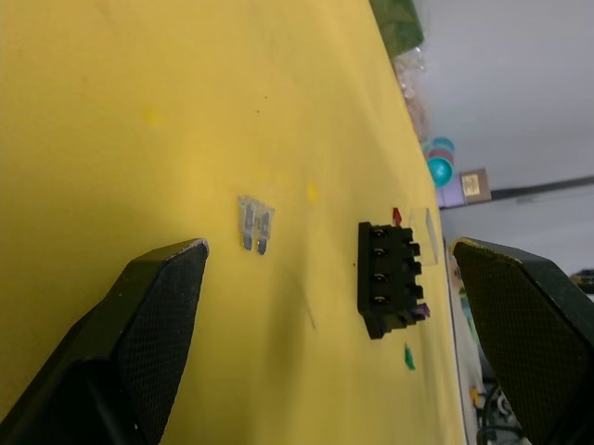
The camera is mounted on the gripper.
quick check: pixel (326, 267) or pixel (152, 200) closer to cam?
Pixel (152, 200)
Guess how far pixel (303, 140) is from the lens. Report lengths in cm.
About 19.1 centimetres
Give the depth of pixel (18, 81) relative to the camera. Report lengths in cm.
About 7.4 centimetres
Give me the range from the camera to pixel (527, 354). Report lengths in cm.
About 6.9 centimetres
